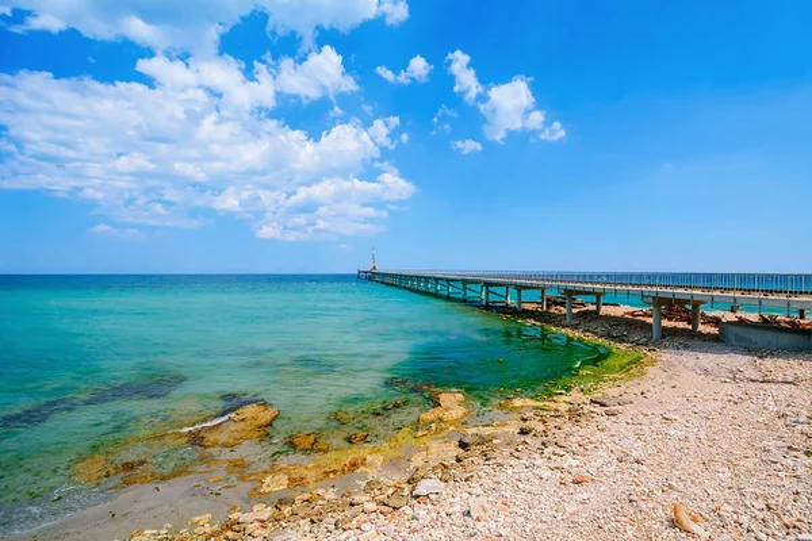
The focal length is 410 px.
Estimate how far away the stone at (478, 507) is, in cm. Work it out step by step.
Endpoints: (477, 497), (477, 519)
Actual span ≈ 35.1 cm
Span in the image = 519 - 497 = 22 px
Distance from the camera = focal length · actual span / span in the image = 410 · 35.1 / 22 = 654.1 cm
